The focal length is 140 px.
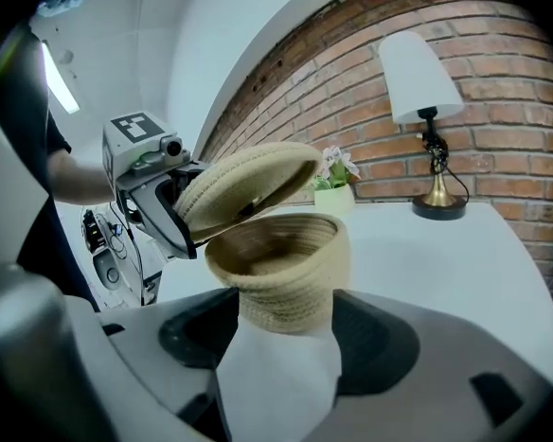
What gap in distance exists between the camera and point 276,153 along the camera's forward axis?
0.101m

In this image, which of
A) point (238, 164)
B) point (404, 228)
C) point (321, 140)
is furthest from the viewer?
point (321, 140)

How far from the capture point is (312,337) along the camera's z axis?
122mm

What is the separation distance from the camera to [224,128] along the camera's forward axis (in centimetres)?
91.3

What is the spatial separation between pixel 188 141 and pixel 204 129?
0.534 metres

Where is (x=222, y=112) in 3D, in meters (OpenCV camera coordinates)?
(-0.361, -0.717, 0.783)

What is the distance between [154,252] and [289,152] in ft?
9.299

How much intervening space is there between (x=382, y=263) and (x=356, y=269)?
41 millimetres

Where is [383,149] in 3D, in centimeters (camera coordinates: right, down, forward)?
(30.9, -20.9, 32.9)

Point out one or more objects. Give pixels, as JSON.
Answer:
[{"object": "woven box", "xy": [282, 268]}, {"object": "lid", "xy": [244, 192]}]

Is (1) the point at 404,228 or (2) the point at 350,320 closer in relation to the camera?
(2) the point at 350,320

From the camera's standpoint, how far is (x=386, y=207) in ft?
1.127

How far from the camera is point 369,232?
271mm

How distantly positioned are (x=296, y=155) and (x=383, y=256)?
20.7cm

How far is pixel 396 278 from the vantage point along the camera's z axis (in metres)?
0.147

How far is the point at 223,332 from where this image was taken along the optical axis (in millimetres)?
72

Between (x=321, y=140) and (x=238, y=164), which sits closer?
(x=238, y=164)

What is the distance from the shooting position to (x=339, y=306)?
77mm
